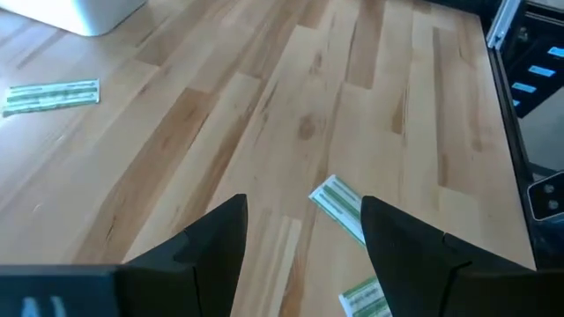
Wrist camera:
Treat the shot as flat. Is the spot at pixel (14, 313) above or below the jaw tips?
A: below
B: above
A: below
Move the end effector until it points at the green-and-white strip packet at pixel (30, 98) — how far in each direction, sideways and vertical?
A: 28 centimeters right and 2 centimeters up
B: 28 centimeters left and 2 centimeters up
B: 28 centimeters left and 2 centimeters up
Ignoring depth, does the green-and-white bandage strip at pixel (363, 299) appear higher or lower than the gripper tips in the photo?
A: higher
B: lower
B: lower
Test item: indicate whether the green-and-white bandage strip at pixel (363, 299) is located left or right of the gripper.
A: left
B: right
B: right
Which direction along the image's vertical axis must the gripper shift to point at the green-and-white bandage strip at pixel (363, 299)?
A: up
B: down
B: down
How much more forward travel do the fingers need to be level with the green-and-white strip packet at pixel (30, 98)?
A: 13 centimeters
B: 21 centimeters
B: 21 centimeters
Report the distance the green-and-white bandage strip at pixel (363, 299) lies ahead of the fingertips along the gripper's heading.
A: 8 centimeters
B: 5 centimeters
A: 8 centimeters
